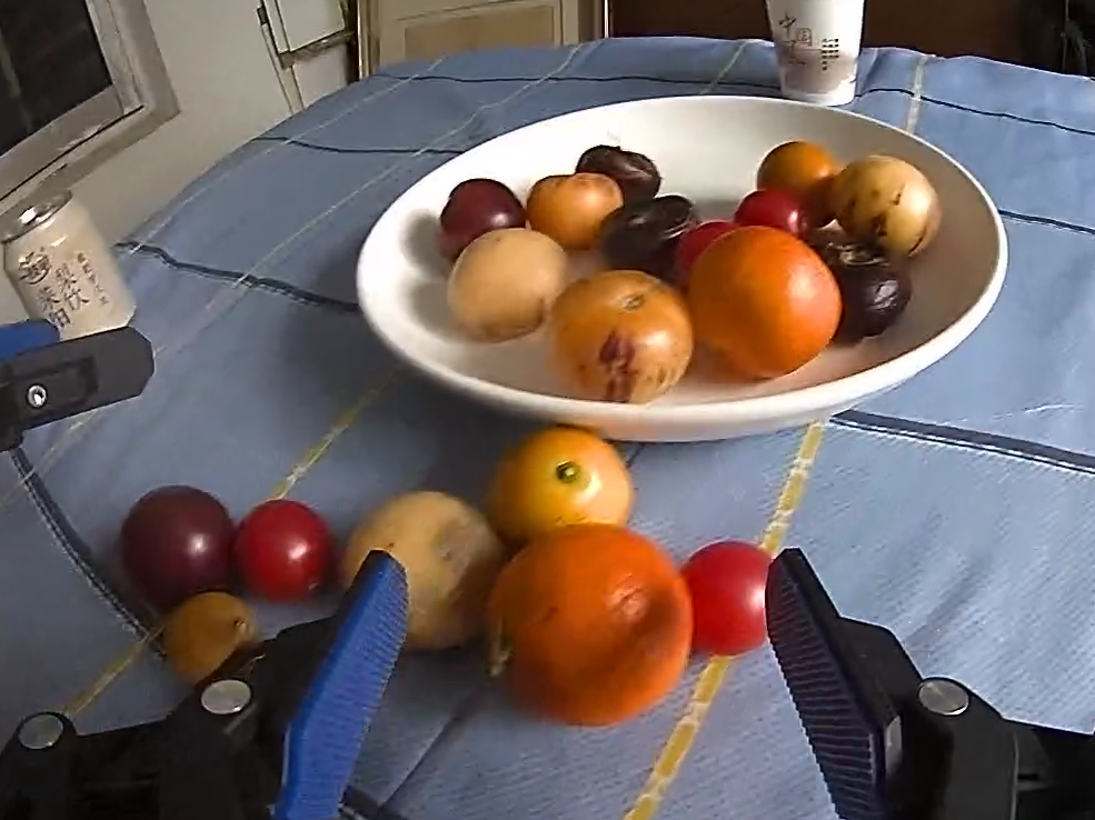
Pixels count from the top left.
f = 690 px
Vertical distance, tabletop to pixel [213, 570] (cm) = 2
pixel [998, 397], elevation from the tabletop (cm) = 0
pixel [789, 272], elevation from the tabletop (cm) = 5
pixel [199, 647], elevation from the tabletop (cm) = 2
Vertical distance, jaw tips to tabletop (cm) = 5
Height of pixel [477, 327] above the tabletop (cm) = 2
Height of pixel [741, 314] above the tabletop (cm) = 4
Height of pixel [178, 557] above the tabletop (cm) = 3
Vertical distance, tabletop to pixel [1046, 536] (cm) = 0
